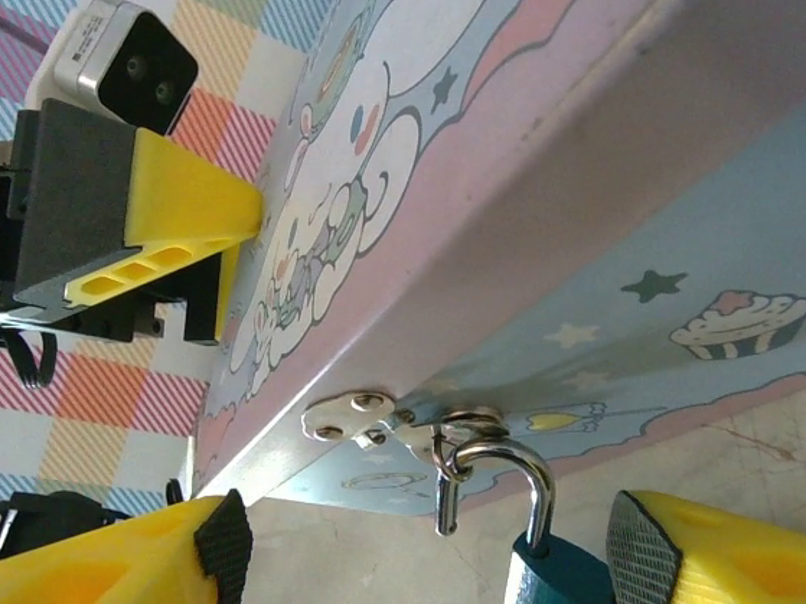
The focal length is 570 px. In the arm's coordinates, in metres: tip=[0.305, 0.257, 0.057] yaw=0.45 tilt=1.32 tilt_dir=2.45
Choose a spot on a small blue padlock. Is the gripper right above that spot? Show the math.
Small blue padlock: at (560, 601)
Spot straight below the gripper: (545, 541)
Error right in the picture ≈ 0.000 m
Error up in the picture ≈ -0.010 m
Picture right, in the arm's axes = (cos(yaw), sin(yaw)) = (cos(0.45), sin(0.45)) = (0.900, 0.435)
Picture up, in the arm's axes = (-sin(yaw), cos(yaw)) = (-0.435, 0.900)
Move = error right × picture right + error up × picture up = 0.000 × (0.900, 0.435) + (-0.010) × (-0.435, 0.900) = (0.004, -0.009) m
Target = tip + move = (0.305, 0.257) + (0.004, -0.009) = (0.309, 0.248) m
Distance to move = √(0.004² + (-0.009)²) = 0.010 m
Lined up (within 0.02 m)? 0.010 < 0.02, so yes
